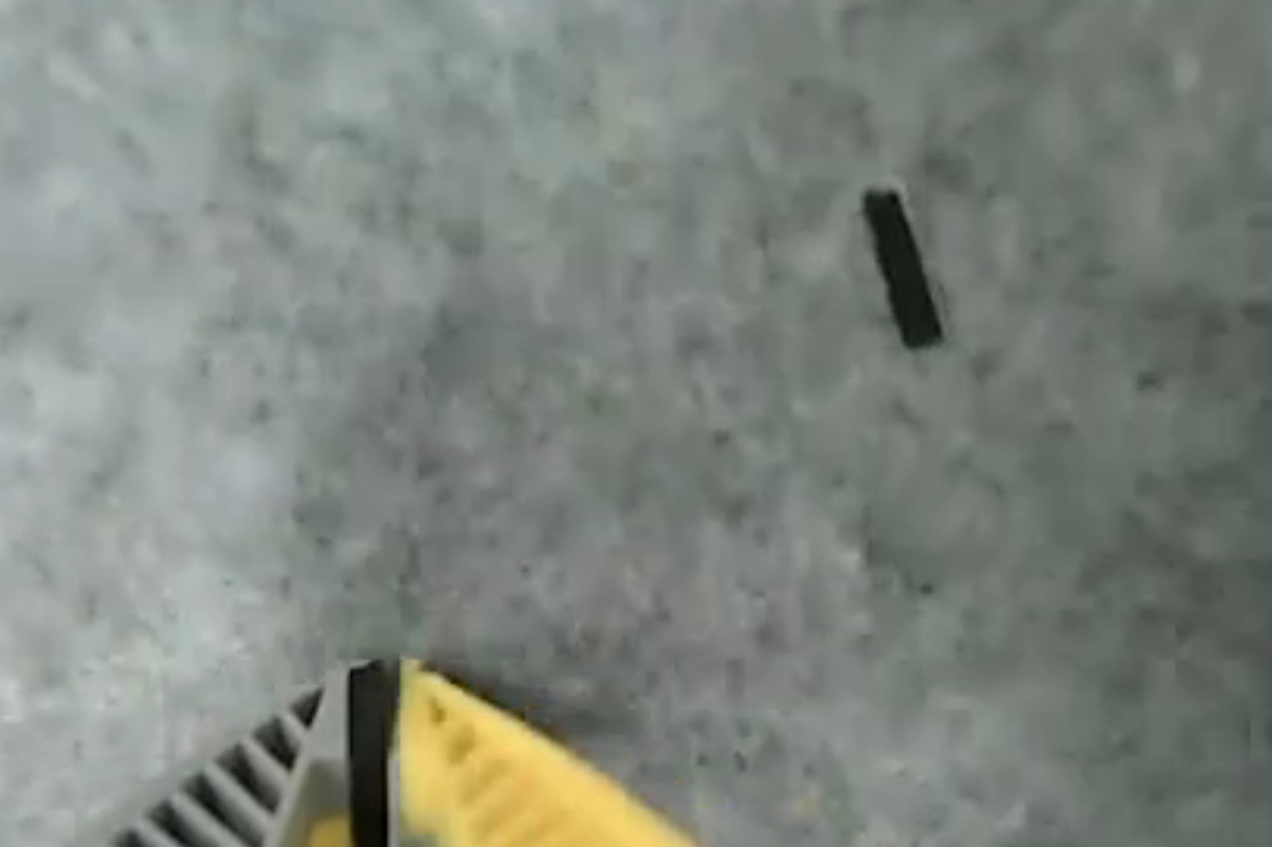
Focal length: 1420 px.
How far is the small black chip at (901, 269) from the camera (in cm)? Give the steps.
True size ≈ 1.3 cm
Opposite edges: (878, 189), (925, 348)
Size in the image = √((925 - 878)² + (348 - 189)²) = 166 px
Distance from the camera = focal length × true size / size in the image = 1420 × 1.3 / 166 = 11.1 cm
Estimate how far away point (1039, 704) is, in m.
0.121
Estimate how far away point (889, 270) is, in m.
0.110
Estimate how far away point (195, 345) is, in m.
0.112
